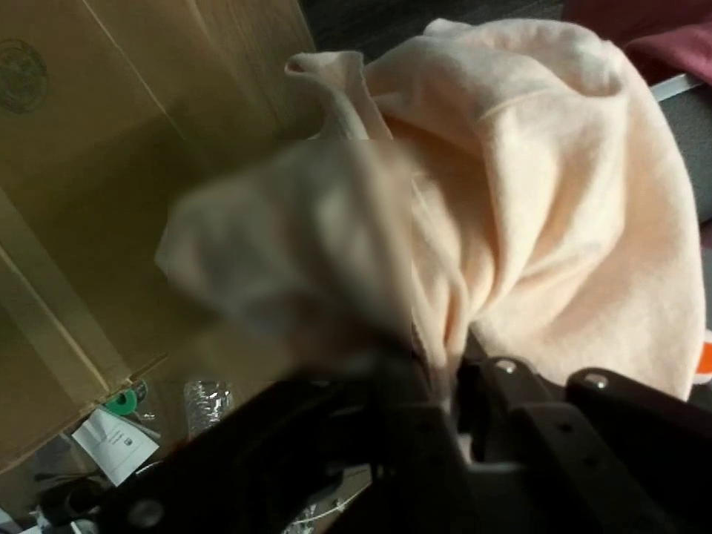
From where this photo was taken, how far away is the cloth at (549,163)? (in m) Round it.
around 0.15 m

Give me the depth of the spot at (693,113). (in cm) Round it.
around 27 cm

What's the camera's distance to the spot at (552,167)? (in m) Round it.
around 0.15 m

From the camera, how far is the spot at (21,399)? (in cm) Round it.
around 45 cm

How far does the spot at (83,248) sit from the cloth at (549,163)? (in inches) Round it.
around 14 in

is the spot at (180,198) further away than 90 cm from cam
no

